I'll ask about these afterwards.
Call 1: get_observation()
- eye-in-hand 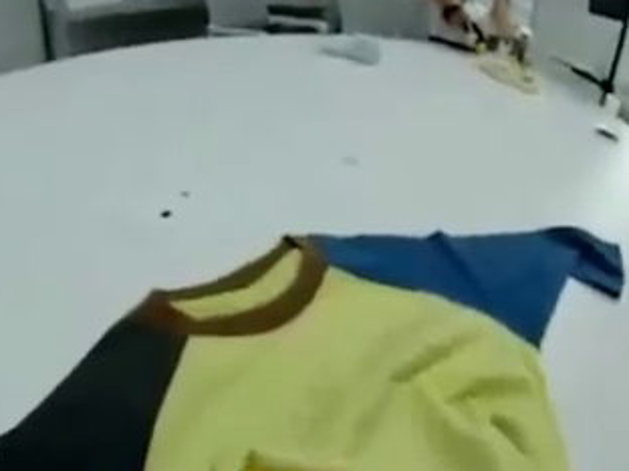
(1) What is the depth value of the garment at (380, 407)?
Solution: The garment at (380, 407) sits 236mm from the camera.
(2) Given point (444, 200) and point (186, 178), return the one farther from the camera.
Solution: Between point (186, 178) and point (444, 200), the one that lies farther from the camera is point (444, 200).
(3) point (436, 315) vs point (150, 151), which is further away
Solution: Of point (436, 315) and point (150, 151), the more remote from the camera is point (150, 151).
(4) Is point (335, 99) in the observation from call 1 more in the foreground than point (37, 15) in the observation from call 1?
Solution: yes
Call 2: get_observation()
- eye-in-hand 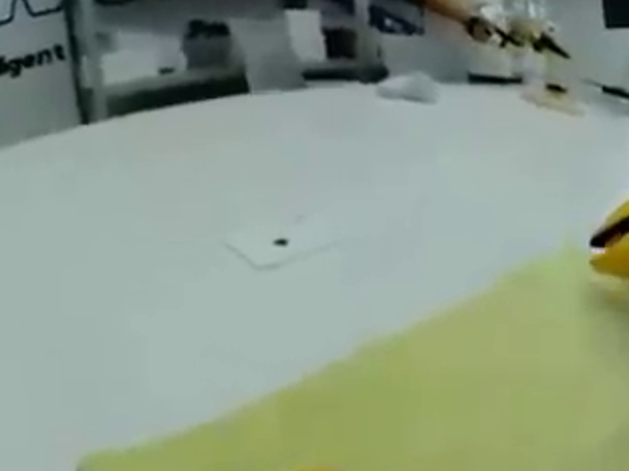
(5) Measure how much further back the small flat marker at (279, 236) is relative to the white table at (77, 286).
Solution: The additional distance from the camera to the small flat marker at (279, 236), beyond the white table at (77, 286), is 64mm.
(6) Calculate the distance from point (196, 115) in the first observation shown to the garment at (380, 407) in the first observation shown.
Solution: The garment at (380, 407) in the first observation shown lies at a distance from point (196, 115) in the first observation shown of about 420mm.
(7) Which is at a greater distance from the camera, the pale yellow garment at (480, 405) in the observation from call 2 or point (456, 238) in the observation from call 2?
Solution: Of the pale yellow garment at (480, 405) in the observation from call 2 and point (456, 238) in the observation from call 2, the one with the larger depth is point (456, 238) in the observation from call 2.
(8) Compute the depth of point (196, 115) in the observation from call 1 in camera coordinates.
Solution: The estimated depth of point (196, 115) in the observation from call 1 from the camera is 515mm.
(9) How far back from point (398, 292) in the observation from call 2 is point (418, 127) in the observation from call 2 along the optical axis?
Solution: How much farther point (418, 127) in the observation from call 2 is than point (398, 292) in the observation from call 2 from the camera: 386mm.
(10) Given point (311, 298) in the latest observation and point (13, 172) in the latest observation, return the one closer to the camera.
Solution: Between point (311, 298) in the latest observation and point (13, 172) in the latest observation, the lens is nearest to point (311, 298) in the latest observation.
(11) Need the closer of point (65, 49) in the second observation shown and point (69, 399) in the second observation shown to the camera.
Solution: Of the two, point (65, 49) in the second observation shown and point (69, 399) in the second observation shown, the one nearest the camera is point (69, 399) in the second observation shown.
